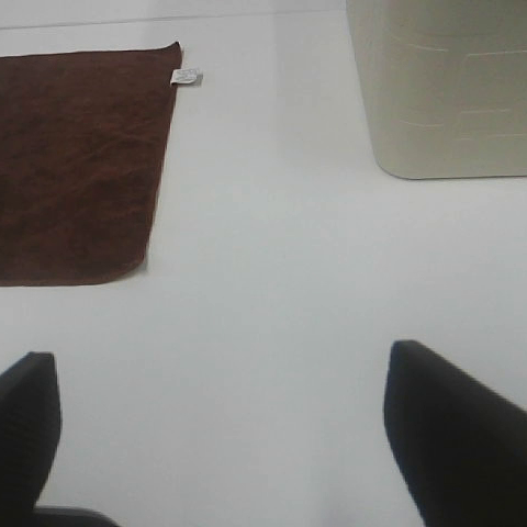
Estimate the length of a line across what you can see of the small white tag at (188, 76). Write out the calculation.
True span ≈ 3.0 cm
Endpoints: (171, 76), (200, 76)
Span in the image = 200 - 171 = 29 px
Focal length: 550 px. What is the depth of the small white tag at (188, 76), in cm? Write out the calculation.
Distance = focal length × true span / span in the image = 550 × 3.0 / 29 = 56.9 cm
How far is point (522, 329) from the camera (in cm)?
37.8
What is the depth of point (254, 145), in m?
0.516
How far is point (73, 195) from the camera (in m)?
0.488
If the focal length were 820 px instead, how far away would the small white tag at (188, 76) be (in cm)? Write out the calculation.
Distance = focal length × true span / span in the image = 820 × 3.0 / 29 = 84.8 cm
